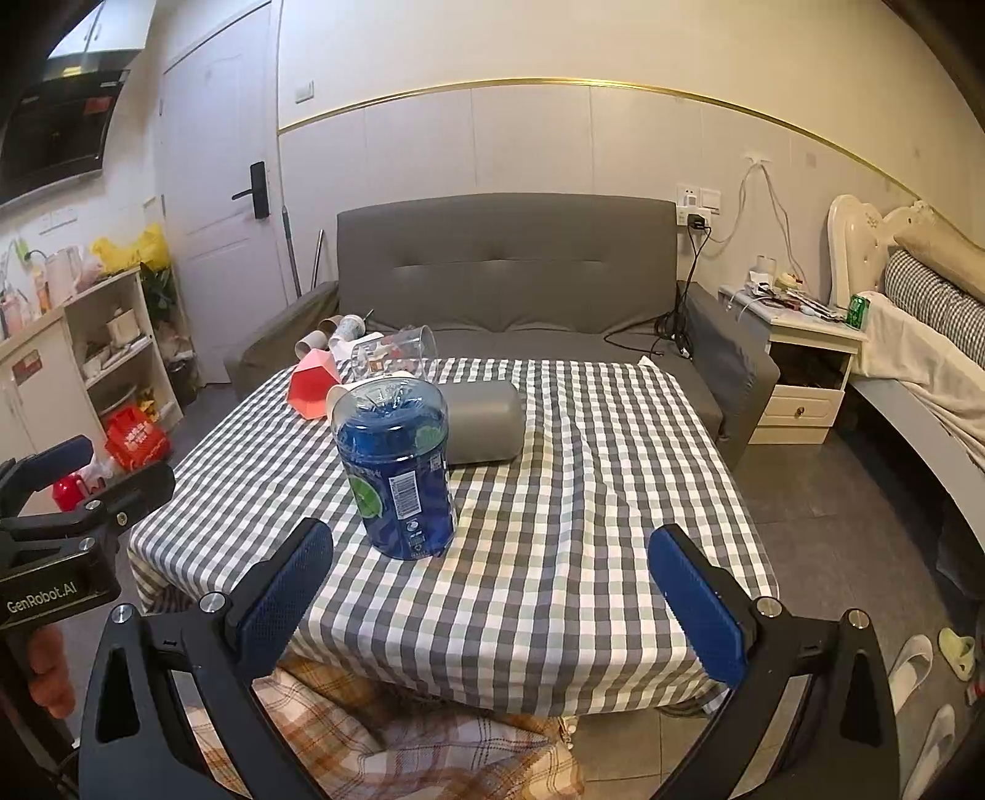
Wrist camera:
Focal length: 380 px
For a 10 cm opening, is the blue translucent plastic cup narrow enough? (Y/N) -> Y
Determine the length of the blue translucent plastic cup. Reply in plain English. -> I'd put the blue translucent plastic cup at 12.7 cm.
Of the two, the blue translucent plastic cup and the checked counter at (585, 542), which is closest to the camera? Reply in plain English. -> The blue translucent plastic cup is closest.
